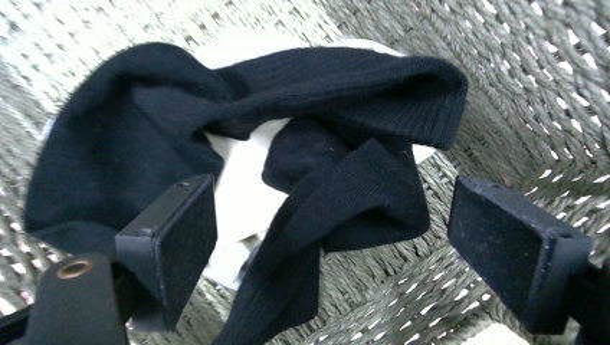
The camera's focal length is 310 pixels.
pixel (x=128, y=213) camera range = 6.3 inches
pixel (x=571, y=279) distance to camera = 2.4 inches
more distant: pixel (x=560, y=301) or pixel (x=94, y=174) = Pixel (x=94, y=174)
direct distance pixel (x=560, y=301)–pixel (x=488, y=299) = 2.6 inches
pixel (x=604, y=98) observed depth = 4.7 inches
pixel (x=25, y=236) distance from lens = 6.7 inches
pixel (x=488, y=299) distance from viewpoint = 4.8 inches
